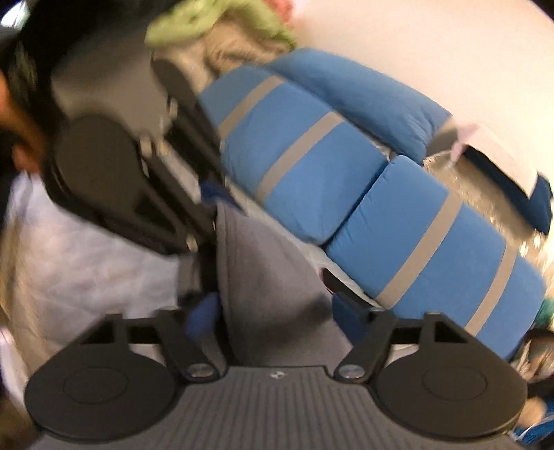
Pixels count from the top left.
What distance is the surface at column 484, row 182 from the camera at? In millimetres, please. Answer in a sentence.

Seen from the camera, the surface at column 484, row 182 lies at a depth of 532 millimetres.

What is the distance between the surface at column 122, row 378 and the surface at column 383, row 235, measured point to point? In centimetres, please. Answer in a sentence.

Going straight from the surface at column 122, row 378 to the surface at column 383, row 235 covers 56.7 centimetres.

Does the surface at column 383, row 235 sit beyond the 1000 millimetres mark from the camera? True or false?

false

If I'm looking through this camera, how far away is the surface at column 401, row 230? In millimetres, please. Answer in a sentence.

The distance from the camera to the surface at column 401, row 230 is 525 millimetres.

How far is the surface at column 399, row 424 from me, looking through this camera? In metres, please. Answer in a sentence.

The z-distance from the camera to the surface at column 399, row 424 is 0.036 metres.

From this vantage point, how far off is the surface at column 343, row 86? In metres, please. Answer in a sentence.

From the viewpoint of this photo, the surface at column 343, row 86 is 0.664 metres away.

